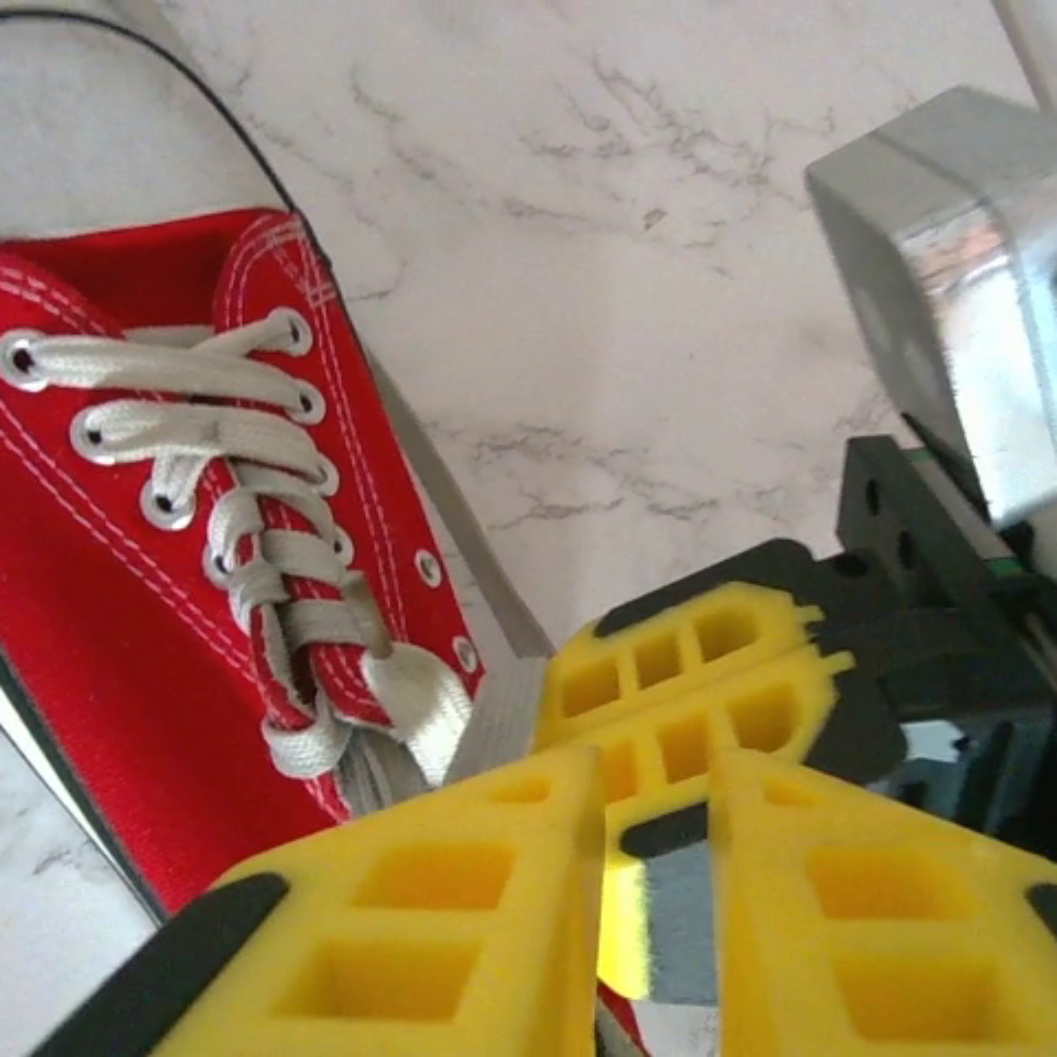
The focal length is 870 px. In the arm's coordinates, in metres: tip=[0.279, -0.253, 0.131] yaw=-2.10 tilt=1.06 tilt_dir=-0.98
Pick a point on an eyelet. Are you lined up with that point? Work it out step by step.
Eyelet: at (16, 364)
Spot straight below the gripper: (314, 827)
Gap right in the picture ≈ -0.072 m
Gap up in the picture ≈ 0.070 m
Picture right, in the arm's axes = (cos(yaw), sin(yaw)) = (cos(-2.10), sin(-2.10)) = (-0.505, -0.863)
Picture up, in the arm's axes = (-sin(yaw), cos(yaw)) = (0.863, -0.505)
Move = gap right × picture right + gap up × picture up = -0.072 × (-0.505, -0.863) + 0.070 × (0.863, -0.505) = (0.097, 0.027) m
Target = tip + move = (0.279, -0.253) + (0.097, 0.027) = (0.376, -0.226) m
Distance to move = √(0.097² + 0.027²) = 0.101 m
Lined up (within 0.02 m)? 0.101 ≥ 0.02, so no
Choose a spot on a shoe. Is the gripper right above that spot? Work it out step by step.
Shoe: at (210, 626)
Spot straight below the gripper: (314, 827)
Gap right in the picture ≈ -0.034 m
Gap up in the picture ≈ 0.031 m
Picture right, in the arm's axes = (cos(yaw), sin(yaw)) = (cos(-2.10), sin(-2.10)) = (-0.505, -0.863)
Picture up, in the arm's axes = (-sin(yaw), cos(yaw)) = (0.863, -0.505)
Move = gap right × picture right + gap up × picture up = -0.034 × (-0.505, -0.863) + 0.031 × (0.863, -0.505) = (0.044, 0.014) m
Target = tip + move = (0.279, -0.253) + (0.044, 0.014) = (0.323, -0.239) m
Distance to move = √(0.044² + 0.014²) = 0.046 m
Lined up (within 0.02 m)? 0.046 ≥ 0.02, so no
